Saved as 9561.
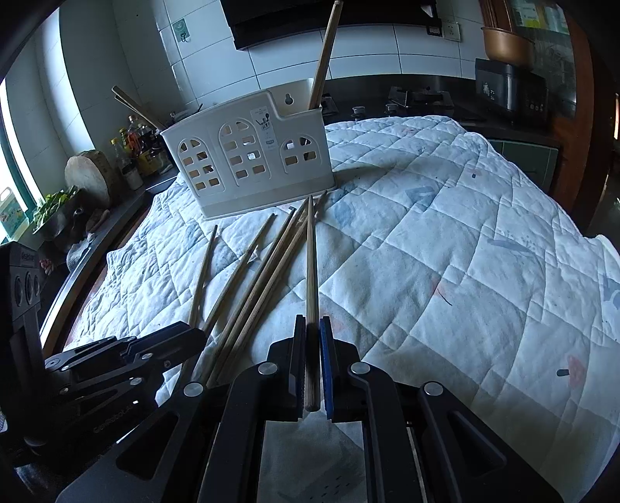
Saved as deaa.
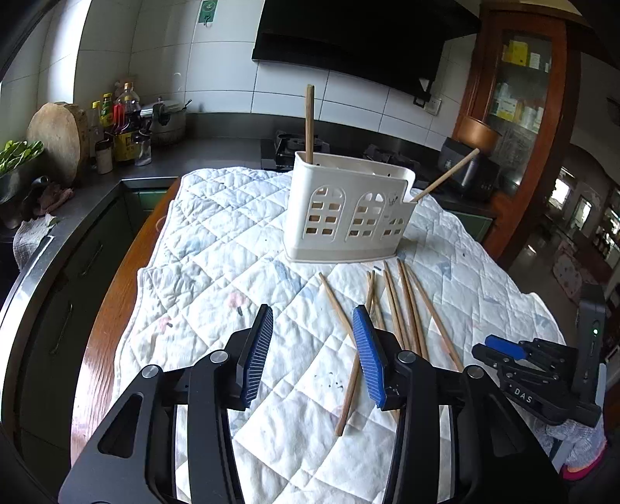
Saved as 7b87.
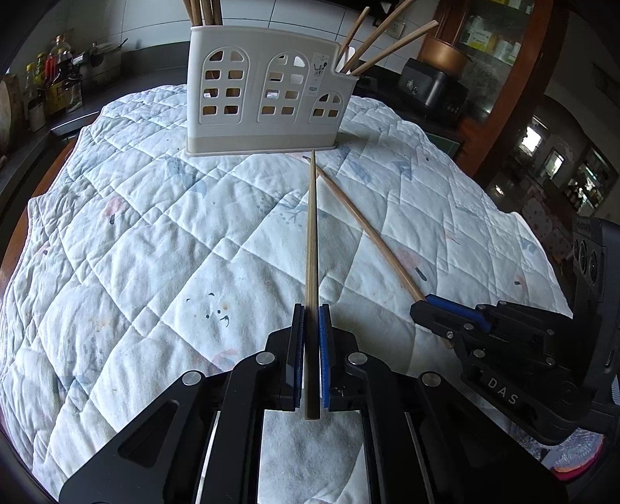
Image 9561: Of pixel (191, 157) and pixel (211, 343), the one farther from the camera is pixel (191, 157).
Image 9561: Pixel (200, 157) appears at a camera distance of twenty-five centimetres.
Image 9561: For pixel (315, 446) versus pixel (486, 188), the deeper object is pixel (486, 188).
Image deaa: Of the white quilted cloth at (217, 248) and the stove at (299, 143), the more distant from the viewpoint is the stove.
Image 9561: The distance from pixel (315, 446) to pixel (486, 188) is thirty-three centimetres.
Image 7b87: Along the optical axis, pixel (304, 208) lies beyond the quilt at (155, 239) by six centimetres.
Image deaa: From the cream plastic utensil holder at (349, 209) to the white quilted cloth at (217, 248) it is twenty centimetres.
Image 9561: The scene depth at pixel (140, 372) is nine centimetres.
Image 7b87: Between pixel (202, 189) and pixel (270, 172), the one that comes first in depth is pixel (202, 189).
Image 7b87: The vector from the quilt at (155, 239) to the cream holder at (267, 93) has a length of seventeen centimetres.
